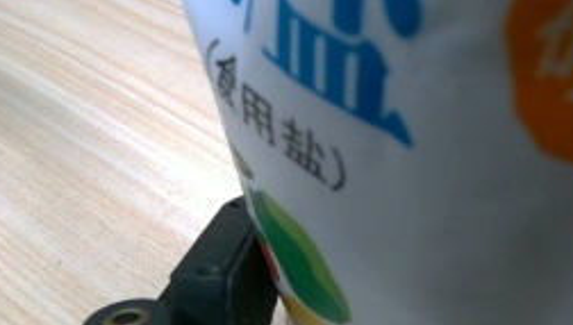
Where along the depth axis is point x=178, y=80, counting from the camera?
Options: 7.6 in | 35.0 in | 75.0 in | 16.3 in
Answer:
7.6 in
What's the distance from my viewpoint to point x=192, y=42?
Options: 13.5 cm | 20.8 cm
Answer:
20.8 cm
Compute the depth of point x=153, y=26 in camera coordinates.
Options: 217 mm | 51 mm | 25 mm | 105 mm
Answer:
217 mm
